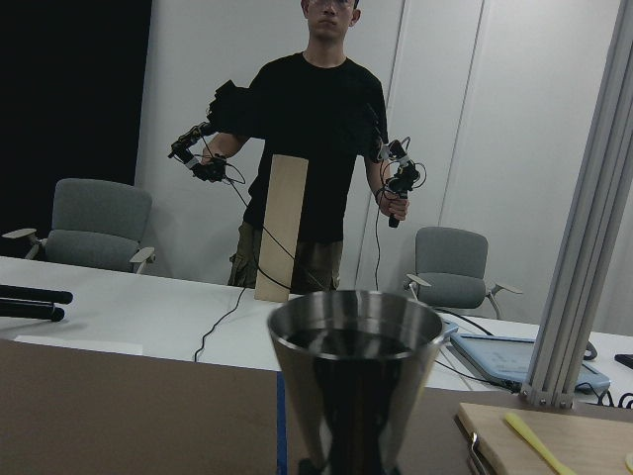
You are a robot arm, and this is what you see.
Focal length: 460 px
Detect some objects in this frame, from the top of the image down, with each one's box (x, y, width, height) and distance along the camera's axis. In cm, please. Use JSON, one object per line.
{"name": "aluminum profile post", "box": [521, 0, 112, 408], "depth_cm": 60.7}
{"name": "wooden plank", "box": [254, 154, 55, 148], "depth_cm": 122.1}
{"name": "gray office chair", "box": [3, 178, 152, 95], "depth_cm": 213.9}
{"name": "gray office chair", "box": [409, 227, 113, 93], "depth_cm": 249.5}
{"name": "wooden cutting board", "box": [458, 403, 175, 72], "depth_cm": 55.6}
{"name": "yellow knife", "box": [504, 412, 72, 63], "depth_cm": 57.5}

